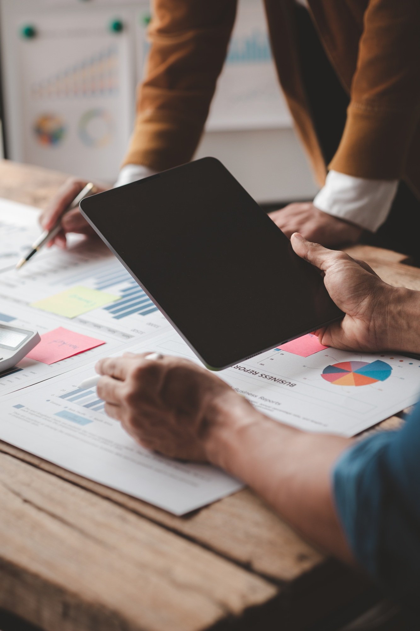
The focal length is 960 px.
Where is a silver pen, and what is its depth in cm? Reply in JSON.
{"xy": [57, 226], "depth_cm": 125.9}
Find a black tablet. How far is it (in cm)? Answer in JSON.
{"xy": [210, 262], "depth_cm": 93.6}
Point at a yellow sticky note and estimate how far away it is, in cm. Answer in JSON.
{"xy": [75, 301], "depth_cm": 107.5}
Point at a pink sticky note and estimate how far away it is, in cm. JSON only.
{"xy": [62, 345], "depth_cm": 96.6}
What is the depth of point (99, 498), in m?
0.748
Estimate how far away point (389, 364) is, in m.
0.903
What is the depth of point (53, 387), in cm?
88.5
